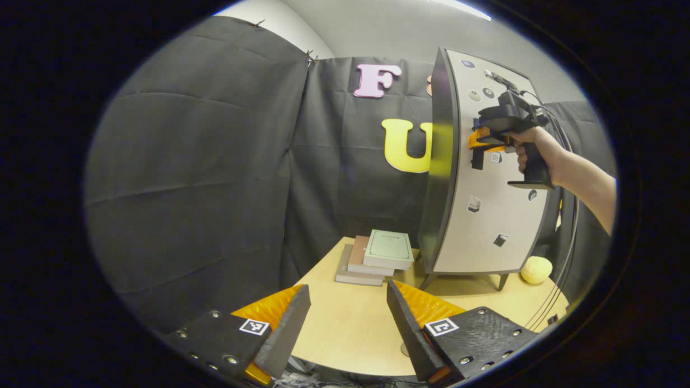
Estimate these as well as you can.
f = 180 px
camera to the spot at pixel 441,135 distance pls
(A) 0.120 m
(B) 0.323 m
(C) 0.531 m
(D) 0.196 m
C
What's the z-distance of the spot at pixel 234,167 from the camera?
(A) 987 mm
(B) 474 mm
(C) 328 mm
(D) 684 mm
D
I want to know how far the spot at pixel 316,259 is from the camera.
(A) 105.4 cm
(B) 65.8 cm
A
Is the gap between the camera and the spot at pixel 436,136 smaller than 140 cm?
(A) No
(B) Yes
B
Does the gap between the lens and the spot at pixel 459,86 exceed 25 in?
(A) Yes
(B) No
B
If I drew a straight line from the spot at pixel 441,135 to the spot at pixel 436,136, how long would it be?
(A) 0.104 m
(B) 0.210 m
A
